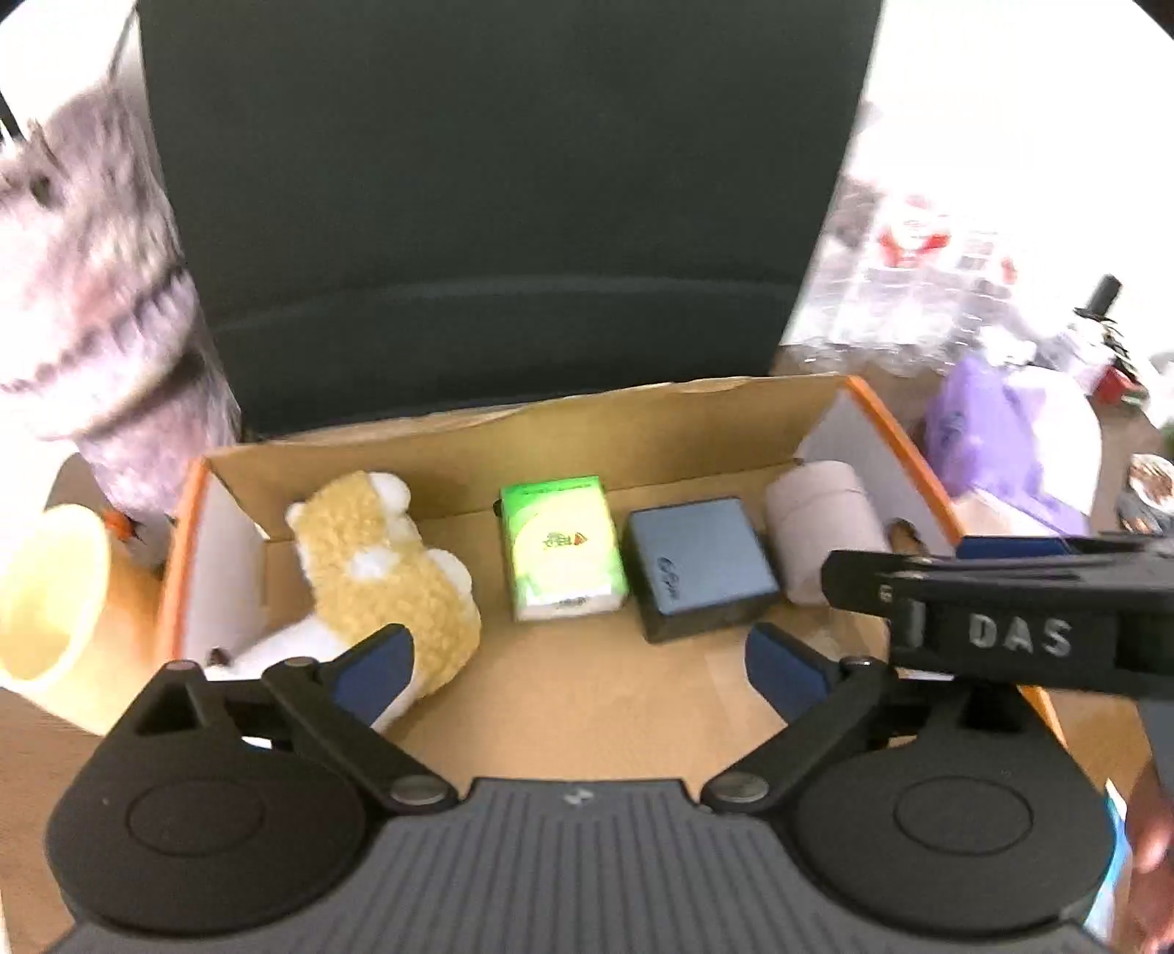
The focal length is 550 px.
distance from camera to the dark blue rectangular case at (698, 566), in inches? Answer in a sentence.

Along the camera's viewing axis, the dark blue rectangular case at (698, 566) is 9.1 in out.

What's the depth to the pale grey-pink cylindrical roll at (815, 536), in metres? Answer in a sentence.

The depth of the pale grey-pink cylindrical roll at (815, 536) is 0.230 m.

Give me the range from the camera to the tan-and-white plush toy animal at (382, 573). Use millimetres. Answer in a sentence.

The camera sees the tan-and-white plush toy animal at (382, 573) at a depth of 189 mm.

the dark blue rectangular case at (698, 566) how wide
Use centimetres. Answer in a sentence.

In reality, the dark blue rectangular case at (698, 566) is 6.3 cm wide.

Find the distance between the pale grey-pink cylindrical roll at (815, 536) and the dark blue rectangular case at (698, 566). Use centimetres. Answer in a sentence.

In the real scene, the pale grey-pink cylindrical roll at (815, 536) and the dark blue rectangular case at (698, 566) are separated by 5.6 cm, point to point.

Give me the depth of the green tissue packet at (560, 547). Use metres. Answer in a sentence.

Seen from the camera, the green tissue packet at (560, 547) lies at a depth of 0.243 m.

